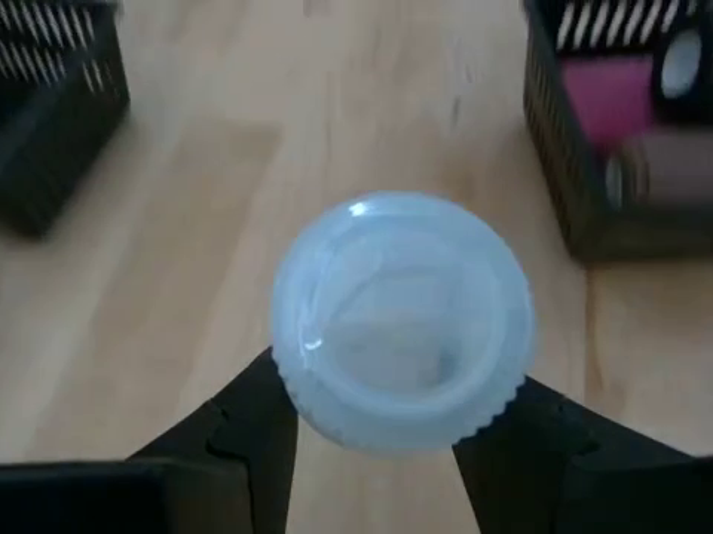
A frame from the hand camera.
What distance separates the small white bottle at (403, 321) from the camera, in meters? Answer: The camera is 0.064 m from the small white bottle at (403, 321).
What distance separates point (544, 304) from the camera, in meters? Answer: The camera is 0.188 m from point (544, 304).
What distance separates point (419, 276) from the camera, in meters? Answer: The camera is 0.066 m from point (419, 276).
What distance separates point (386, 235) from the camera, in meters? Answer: The camera is 0.066 m from point (386, 235).
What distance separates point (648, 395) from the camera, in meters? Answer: The camera is 0.171 m from point (648, 395).
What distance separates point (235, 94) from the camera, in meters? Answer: The camera is 0.244 m from point (235, 94).
